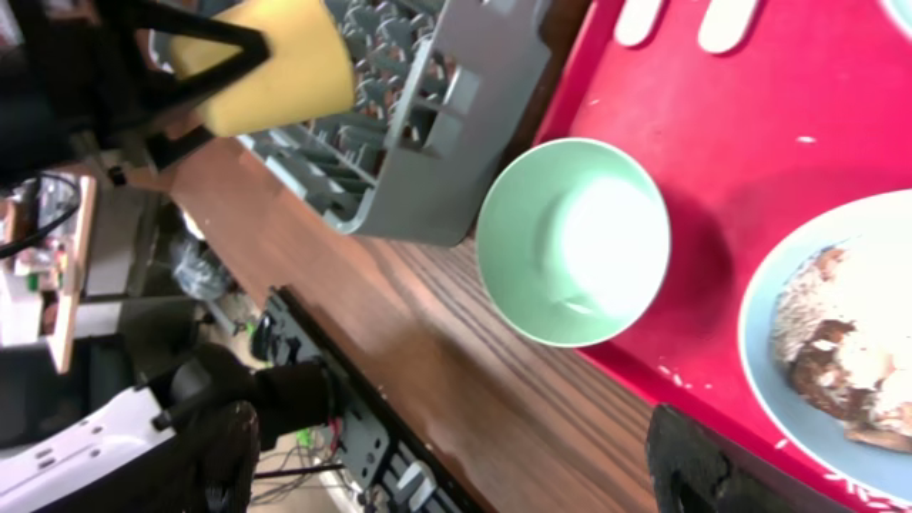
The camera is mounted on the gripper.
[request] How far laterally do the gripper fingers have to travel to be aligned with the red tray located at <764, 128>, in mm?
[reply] 163 millimetres right.
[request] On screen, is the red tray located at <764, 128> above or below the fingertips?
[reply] The red tray located at <764, 128> appears above the fingertips in the photo.
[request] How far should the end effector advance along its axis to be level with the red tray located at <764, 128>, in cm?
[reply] About 17.6 centimetres, forward only.
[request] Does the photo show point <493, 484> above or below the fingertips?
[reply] Point <493, 484> appears below the fingertips in the photo.
